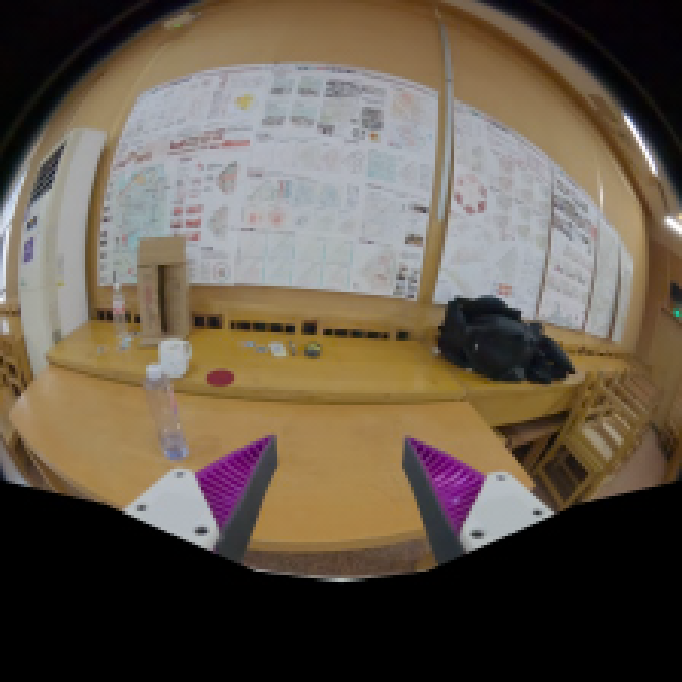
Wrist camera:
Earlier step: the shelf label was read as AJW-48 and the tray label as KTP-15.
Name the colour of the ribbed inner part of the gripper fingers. Purple
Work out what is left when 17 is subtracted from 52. Subtracting 17 from 52 leaves 35.
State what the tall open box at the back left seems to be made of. Cardboard
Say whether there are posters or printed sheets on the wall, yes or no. Yes, there are.
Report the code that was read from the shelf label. AJW-48
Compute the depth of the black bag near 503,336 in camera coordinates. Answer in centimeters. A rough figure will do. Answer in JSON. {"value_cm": 90}
